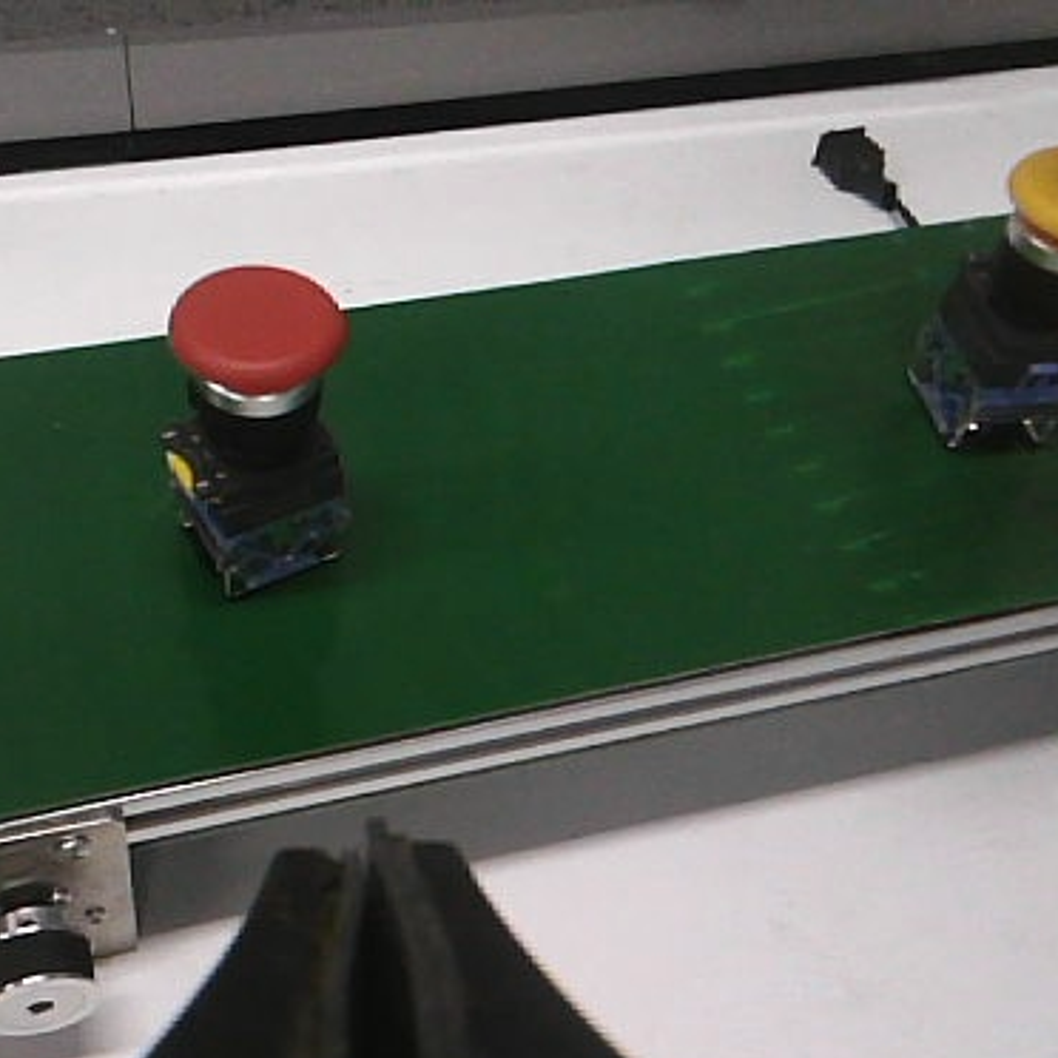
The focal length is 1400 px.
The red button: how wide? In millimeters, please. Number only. 36
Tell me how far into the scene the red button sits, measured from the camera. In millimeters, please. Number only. 299
